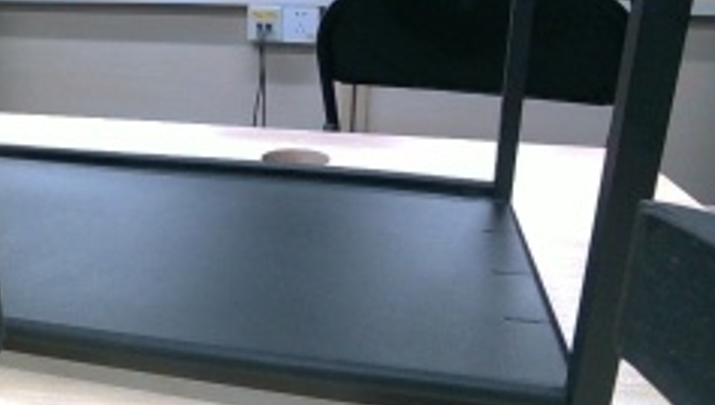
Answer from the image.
Query: depth of point [179, 61]
Report lengths in millimetres. A rough figure will do.
Result: It's about 1715 mm away.
Query: I want to know how far point [297, 358] is from the camera. Report lengths in millimetres. A rough figure will do.
Result: Roughly 281 mm.
Query: How far apart are point [297, 358] and point [179, 61] in real space, point to point? Report lengths in millimetres. A rough figure will do.
Result: About 1568 mm.
Query: Measure point [28, 343] to point [448, 46], straight line. Report lengths in millimetres. A rough figure will do.
Result: Around 891 mm.
